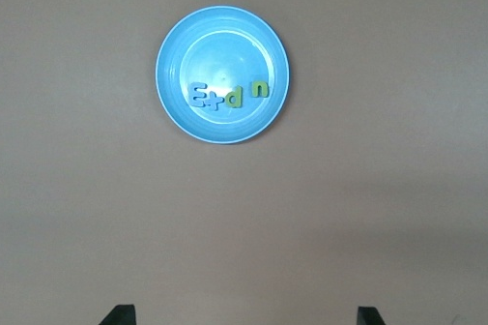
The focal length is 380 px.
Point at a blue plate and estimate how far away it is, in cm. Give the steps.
Location: (171, 42)
Edges: (223, 6), (223, 143)
Span in pixels = 143 - 6 = 137 px
Real span ≈ 19.9 cm
Depth = focal length * real span / span in pixels = 380 * 19.9 / 137 = 55.2 cm
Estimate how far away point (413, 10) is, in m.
0.558
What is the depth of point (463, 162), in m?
0.587
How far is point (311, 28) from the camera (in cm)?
56.6
